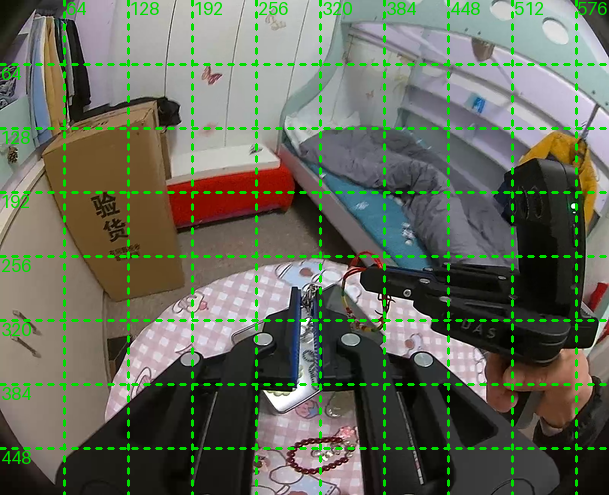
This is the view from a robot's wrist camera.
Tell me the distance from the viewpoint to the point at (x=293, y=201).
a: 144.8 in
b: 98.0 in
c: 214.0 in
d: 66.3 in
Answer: d: 66.3 in
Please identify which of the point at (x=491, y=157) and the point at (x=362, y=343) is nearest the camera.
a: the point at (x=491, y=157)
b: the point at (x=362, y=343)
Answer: b: the point at (x=362, y=343)
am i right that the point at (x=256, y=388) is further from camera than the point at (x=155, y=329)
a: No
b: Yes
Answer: a: No
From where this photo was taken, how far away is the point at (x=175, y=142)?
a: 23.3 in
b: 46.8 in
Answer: b: 46.8 in
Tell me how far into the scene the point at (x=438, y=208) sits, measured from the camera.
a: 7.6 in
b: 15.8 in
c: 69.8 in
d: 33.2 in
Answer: d: 33.2 in
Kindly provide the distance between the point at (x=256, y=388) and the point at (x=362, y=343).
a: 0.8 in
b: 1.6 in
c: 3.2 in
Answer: b: 1.6 in
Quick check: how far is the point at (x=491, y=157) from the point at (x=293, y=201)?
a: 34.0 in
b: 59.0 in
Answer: b: 59.0 in
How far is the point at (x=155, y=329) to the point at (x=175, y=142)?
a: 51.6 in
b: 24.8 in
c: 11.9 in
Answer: a: 51.6 in
